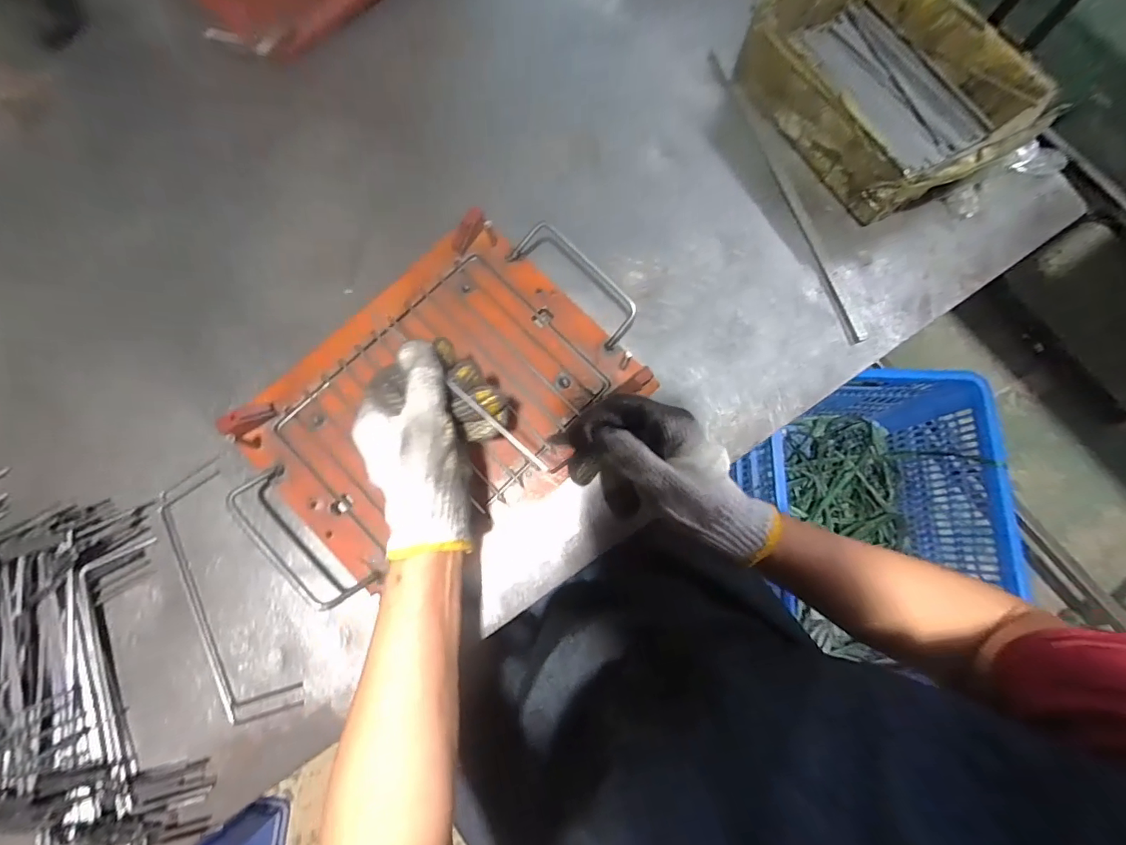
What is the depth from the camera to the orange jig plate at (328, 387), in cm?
42.7
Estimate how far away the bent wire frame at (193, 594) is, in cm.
41.1
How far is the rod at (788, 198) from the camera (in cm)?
49.0
